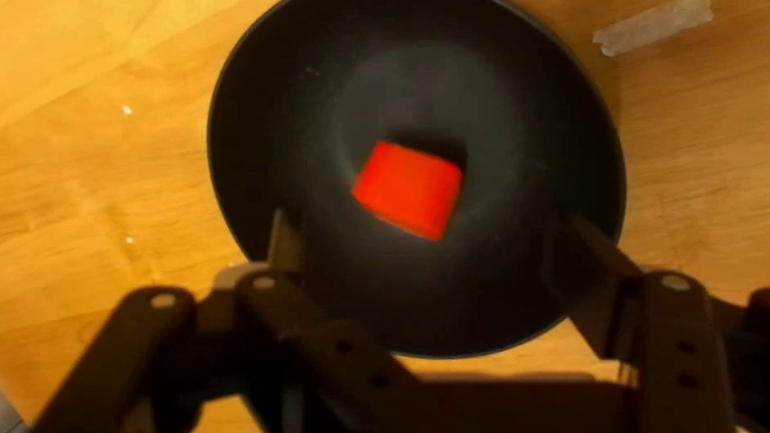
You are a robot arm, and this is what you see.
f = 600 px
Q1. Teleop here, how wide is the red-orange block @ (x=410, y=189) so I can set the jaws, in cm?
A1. 4.3cm

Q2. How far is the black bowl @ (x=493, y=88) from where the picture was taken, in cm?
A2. 27.3cm

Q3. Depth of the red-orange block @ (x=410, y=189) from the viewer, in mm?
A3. 253mm

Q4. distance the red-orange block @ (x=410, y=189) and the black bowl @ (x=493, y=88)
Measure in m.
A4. 0.064m

